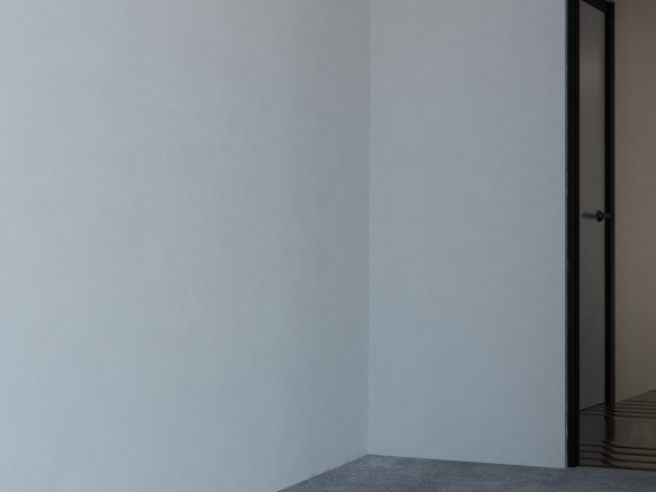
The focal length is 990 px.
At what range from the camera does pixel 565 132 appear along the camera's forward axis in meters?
3.43

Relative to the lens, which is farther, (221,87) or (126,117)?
(221,87)

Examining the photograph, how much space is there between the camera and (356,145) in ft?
12.1

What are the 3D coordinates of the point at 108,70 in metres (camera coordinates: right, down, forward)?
(-0.52, -0.43, 2.53)

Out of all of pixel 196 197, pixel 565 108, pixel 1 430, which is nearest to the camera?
pixel 1 430

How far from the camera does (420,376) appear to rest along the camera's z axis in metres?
3.67

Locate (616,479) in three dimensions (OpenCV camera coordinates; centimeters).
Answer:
(95, 78, 321)

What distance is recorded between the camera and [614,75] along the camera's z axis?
4.99 metres

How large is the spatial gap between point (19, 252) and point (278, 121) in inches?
44.5

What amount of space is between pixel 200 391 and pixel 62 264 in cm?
63

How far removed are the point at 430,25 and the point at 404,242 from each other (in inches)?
32.1

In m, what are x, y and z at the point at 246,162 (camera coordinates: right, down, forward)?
(-0.24, -0.25, 3.05)

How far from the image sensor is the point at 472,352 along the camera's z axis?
3574 mm

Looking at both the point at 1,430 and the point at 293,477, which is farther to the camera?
the point at 293,477

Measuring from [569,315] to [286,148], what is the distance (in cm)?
114

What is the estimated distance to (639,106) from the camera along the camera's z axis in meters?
5.29

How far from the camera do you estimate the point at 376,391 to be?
3755 millimetres

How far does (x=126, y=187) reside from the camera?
102 inches

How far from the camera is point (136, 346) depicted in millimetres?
2618

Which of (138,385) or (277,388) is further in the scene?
(277,388)

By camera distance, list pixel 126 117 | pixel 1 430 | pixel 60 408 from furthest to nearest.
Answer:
1. pixel 126 117
2. pixel 60 408
3. pixel 1 430

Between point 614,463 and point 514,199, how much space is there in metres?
1.02

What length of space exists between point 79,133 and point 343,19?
1428mm
